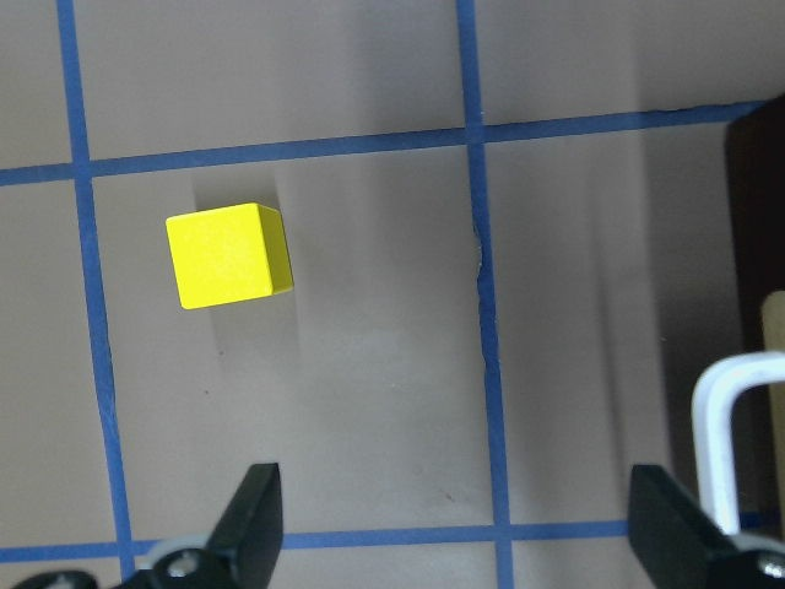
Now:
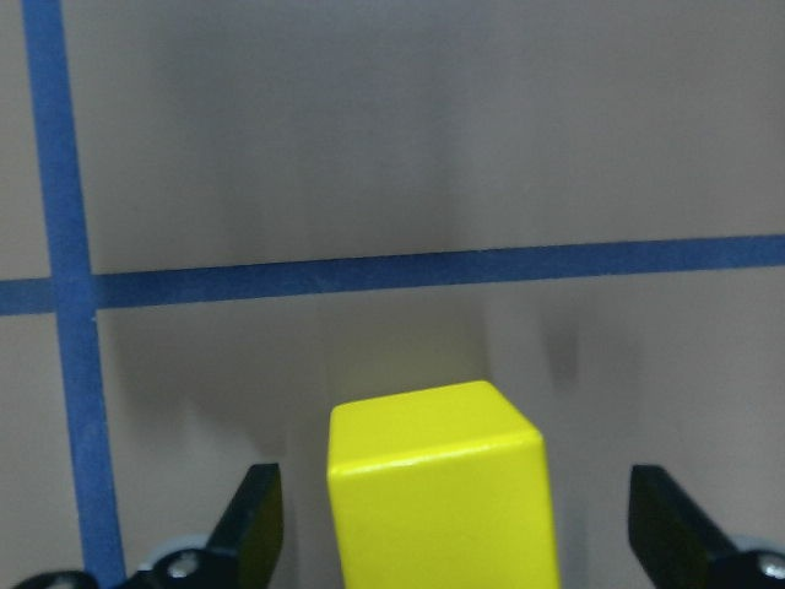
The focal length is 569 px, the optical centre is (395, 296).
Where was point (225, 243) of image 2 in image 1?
[148, 144]
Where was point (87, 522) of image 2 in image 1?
[87, 281]
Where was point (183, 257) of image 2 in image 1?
[129, 151]
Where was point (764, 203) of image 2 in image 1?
[424, 113]
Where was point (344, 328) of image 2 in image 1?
[204, 184]
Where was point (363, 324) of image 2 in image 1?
[214, 182]
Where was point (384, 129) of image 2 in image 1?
[221, 85]
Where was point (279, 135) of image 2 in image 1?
[171, 91]
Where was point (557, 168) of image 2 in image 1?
[308, 100]
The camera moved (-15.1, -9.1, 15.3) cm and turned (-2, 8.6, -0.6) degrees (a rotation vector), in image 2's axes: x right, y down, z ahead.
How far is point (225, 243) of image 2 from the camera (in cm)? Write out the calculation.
Same point in image 1: (148, 144)
Lens distortion: small
Without the rotation = (148, 144) rotated by (2, -8.6, 0.6) degrees = (37, 106)
Parallax in x = 37 - 225 = -188 px
Pixels from centre = 37 - 395 = -358 px
Depth = (focal length × move right - pixels from centre × move ahead) / parallax = (569 × (-15.1) - (-358) × 15.3) / (-188) = (-8591.9 - (-5477.4)) / (-188) = -3114.5 / (-188) = 16.6 cm
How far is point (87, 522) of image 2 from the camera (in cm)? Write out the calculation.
Same point in image 1: (87, 281)
Lens distortion: small
Without the rotation = (87, 281) rotated by (2, -8.6, 0.6) degrees = (-35, 254)
Parallax in y = 254 - 522 = -268 px
Pixels from centre = 254 - 296 = -42 px
Depth = (focal length × move down - pixels from centre × move ahead) / parallax = (569 × (-9.1) - (-42) × 15.3) / (-268) = (-5177.9 - (-642.6)) / (-268) = -4535.3 / (-268) = 16.9 cm
